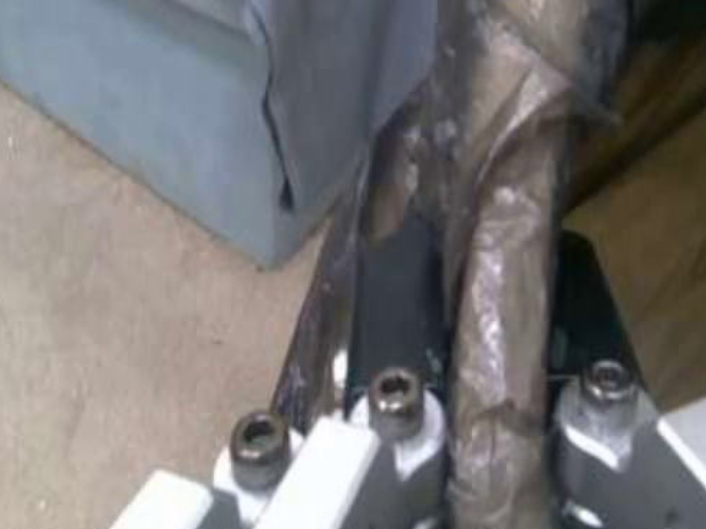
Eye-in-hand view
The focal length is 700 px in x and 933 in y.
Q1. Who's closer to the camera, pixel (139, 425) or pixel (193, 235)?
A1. pixel (139, 425)

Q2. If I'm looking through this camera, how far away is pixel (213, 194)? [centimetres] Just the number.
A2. 58.1

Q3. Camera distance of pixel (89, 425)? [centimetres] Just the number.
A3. 53.2

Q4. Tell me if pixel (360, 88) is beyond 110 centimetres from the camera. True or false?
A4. false

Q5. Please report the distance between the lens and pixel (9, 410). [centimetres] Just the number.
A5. 53.6

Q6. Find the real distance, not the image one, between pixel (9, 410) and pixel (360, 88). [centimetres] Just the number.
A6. 31.2

